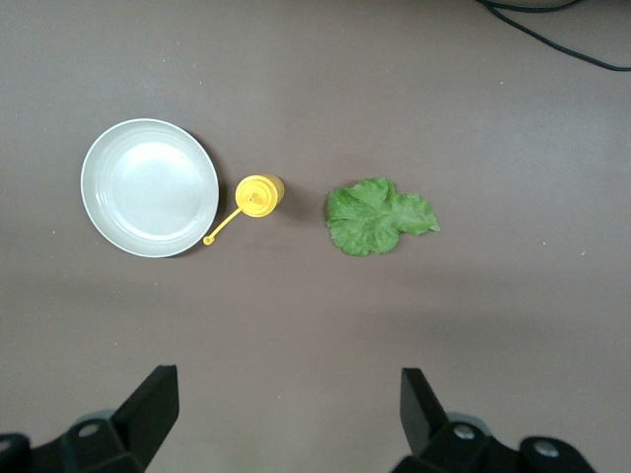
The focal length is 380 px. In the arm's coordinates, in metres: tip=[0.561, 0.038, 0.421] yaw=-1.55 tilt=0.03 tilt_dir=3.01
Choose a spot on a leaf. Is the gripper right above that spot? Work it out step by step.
Leaf: pixel (369, 216)
Going straight down, the gripper lands at: (309, 238)
Error right in the image ≈ 0.089 m
Error up in the image ≈ 0.033 m
Image right, in the arm's axes = (cos(yaw), sin(yaw)) = (cos(-1.55), sin(-1.55)) = (0.021, -1.000)
Image up, in the arm's axes = (-sin(yaw), cos(yaw)) = (1.000, 0.021)
Move = error right × image right + error up × image up = 0.089 × (0.021, -1.000) + 0.033 × (1.000, 0.021) = (0.035, -0.088) m
Target = tip + move = (0.561, 0.038) + (0.035, -0.088) = (0.596, -0.050) m
Length of the move = √(0.035² + (-0.088)²) = 0.095 m
Lined up (within 0.02 m)? 0.095 ≥ 0.02, so no
